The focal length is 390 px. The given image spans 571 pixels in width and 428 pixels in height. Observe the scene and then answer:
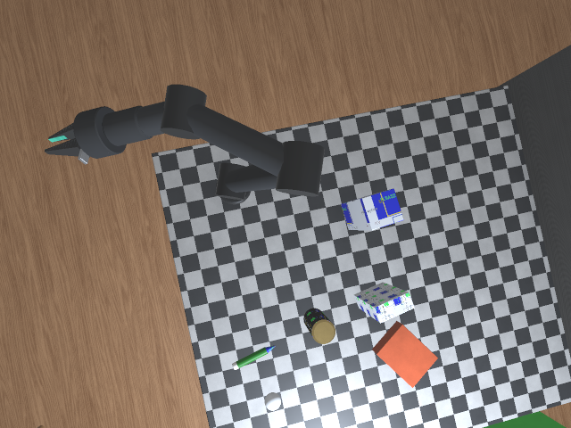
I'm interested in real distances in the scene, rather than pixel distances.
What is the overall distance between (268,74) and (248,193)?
2.948ft

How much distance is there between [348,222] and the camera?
3.193 ft

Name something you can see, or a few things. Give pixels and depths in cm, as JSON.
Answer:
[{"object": "ball", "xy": [272, 401], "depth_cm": 92.0}, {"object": "box", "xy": [384, 301], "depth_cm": 83.7}, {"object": "can", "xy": [319, 325], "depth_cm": 84.2}]

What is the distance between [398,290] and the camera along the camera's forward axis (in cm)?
87.7

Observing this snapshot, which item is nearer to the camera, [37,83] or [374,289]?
[374,289]

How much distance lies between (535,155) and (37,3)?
74.28 inches

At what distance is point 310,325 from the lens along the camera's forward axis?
875mm

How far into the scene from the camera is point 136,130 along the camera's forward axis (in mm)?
629

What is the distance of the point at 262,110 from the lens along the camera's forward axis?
1644 mm

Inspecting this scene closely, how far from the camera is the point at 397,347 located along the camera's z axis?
0.954m

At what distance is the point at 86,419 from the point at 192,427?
411mm

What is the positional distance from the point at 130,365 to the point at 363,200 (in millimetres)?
1252

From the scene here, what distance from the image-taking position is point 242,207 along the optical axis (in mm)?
970

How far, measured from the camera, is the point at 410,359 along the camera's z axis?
956 millimetres

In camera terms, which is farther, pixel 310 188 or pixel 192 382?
pixel 192 382

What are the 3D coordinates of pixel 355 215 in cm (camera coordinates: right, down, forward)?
(16.1, 0.3, 89.2)

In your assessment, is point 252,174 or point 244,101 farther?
point 244,101

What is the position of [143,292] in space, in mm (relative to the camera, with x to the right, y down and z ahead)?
(-576, 316, 1566)
